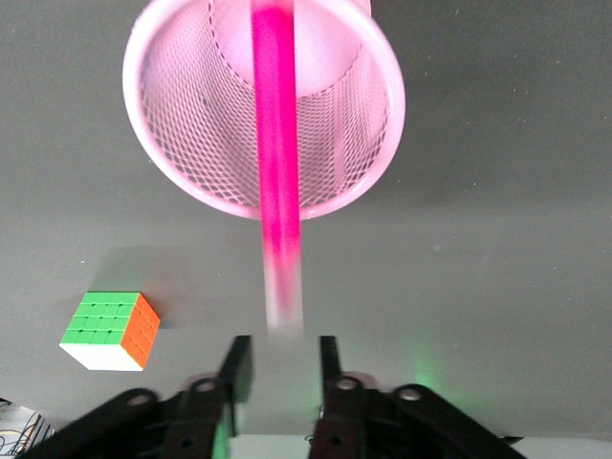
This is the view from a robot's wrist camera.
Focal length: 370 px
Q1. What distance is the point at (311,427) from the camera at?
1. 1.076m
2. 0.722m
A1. 2

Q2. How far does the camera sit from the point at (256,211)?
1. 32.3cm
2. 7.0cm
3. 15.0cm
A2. 3

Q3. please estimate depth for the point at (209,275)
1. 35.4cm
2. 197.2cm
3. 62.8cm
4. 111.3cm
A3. 1

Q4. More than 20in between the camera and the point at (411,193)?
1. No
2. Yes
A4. 1

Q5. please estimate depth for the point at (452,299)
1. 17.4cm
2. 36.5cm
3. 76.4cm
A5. 2

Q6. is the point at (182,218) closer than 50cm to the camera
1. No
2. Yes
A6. 2

